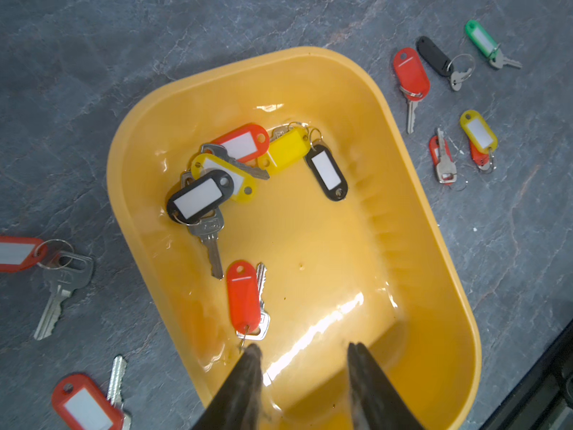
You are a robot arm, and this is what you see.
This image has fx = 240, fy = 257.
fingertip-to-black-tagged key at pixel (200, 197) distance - 12.5 cm.
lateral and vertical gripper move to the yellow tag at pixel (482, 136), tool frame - Right: 19.0 cm; up: 4.4 cm.
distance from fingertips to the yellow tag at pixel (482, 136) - 28.1 cm.
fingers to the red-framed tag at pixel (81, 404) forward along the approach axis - 2.4 cm.
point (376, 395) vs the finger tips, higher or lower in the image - Lower.
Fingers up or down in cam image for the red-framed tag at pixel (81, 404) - Down.
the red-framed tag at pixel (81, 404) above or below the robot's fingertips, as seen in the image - Below.
